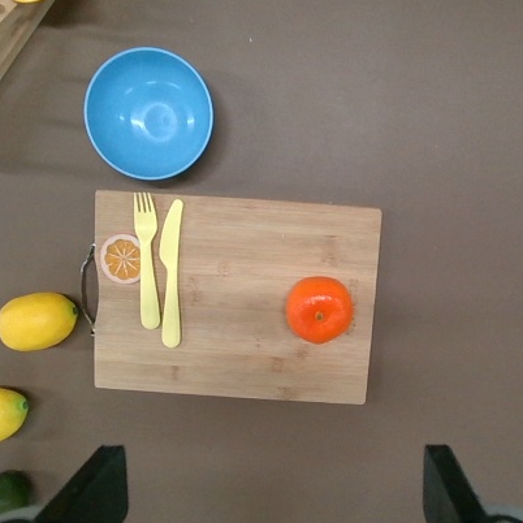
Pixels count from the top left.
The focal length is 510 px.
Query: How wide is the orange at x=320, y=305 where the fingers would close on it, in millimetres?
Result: Close to 72mm.
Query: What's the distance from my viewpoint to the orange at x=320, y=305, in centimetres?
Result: The orange at x=320, y=305 sits about 53.5cm away.
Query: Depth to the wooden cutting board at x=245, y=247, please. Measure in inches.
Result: It's roughly 22.9in from the lens.
